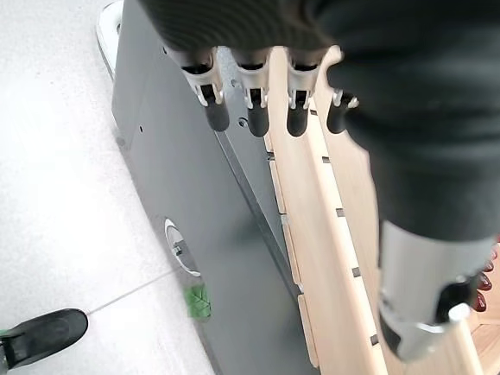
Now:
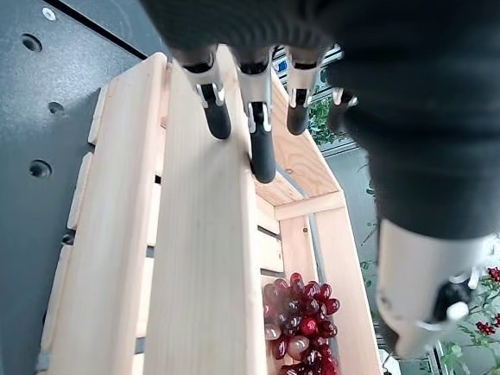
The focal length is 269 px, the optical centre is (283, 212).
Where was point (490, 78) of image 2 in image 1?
on the gripper
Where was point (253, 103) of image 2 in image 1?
moved
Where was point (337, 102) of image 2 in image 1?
on the gripper
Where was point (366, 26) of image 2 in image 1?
on the gripper
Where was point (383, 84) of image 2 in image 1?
on the gripper
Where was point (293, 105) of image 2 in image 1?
on the gripper
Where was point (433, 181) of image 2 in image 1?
on the gripper
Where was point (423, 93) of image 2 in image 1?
on the gripper
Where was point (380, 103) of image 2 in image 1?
on the gripper
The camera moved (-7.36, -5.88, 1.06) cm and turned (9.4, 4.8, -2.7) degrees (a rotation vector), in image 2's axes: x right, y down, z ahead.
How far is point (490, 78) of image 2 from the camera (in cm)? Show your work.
Same point in image 1: it moves with the camera, so can't triangulate
Estimated depth ≈ 4.5 cm
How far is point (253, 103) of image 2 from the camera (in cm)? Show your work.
Same point in image 1: it moved, so can't triangulate
Estimated depth ≈ 12.1 cm
